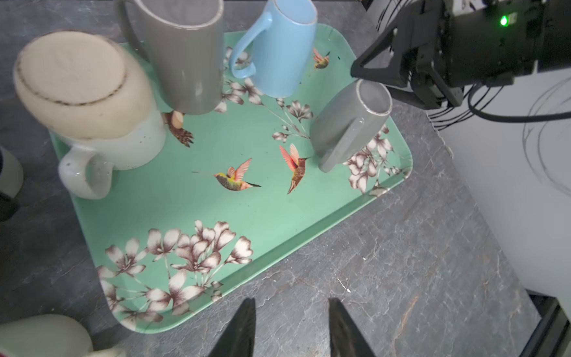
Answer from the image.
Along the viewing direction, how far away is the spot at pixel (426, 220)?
14.3 inches

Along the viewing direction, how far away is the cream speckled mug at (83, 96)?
6.7 inches

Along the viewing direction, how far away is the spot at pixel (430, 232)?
14.1 inches

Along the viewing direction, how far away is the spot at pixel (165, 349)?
8.4 inches

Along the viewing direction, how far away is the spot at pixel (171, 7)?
7.8 inches

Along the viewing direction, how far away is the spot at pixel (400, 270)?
12.5 inches

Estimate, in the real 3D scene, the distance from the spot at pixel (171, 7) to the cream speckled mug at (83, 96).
4.0 inches

